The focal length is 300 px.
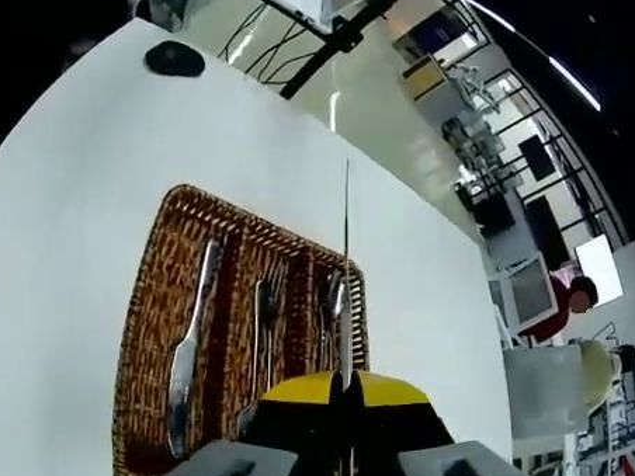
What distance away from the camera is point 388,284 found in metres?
0.524

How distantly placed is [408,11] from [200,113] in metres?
6.270

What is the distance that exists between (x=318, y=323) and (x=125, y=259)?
0.235m

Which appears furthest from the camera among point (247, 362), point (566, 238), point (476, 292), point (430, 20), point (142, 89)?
point (430, 20)

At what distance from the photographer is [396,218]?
658 mm

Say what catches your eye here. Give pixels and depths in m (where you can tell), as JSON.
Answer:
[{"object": "fork", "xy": [267, 312], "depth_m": 0.324}, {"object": "knife", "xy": [194, 333], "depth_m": 0.259}, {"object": "wicker tray", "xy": [143, 368], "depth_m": 0.211}, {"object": "thin utensil", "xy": [346, 256]}]

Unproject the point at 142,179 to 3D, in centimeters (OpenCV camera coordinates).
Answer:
(-19.8, -6.7, 28.9)

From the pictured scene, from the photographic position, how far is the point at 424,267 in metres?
0.654

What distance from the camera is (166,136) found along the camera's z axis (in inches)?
13.03

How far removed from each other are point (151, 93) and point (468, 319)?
2.869 feet

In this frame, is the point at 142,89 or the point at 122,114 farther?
the point at 142,89

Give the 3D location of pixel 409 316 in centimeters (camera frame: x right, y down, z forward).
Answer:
(17.3, 14.8, 52.8)

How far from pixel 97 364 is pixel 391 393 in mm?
243

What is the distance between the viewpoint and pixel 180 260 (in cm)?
28.3

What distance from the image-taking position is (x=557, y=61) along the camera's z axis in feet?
10.221

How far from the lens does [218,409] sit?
22.4cm

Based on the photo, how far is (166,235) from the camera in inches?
11.06
